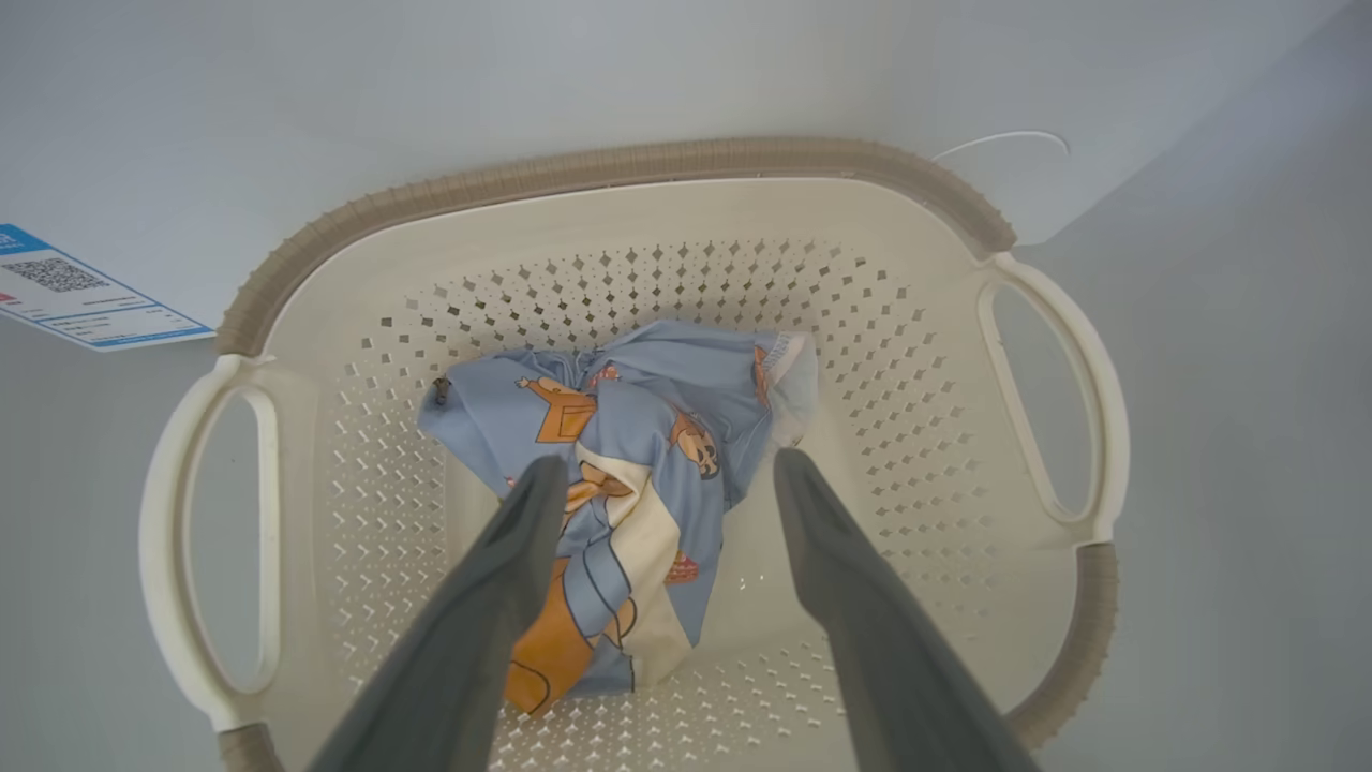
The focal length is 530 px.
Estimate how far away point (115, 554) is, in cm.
28.6
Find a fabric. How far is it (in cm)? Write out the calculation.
Position in the image: (665, 411)
Endpoints: (606, 346), (685, 654)
Apparent size = √((685 − 606)² + (654 − 346)²) = 318 px
Actual size ≈ 15.1 cm
Depth = focal length × actual size / apparent size = 530 × 15.1 / 318 = 25.2 cm
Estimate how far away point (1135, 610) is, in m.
0.28
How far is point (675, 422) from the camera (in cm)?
23.6
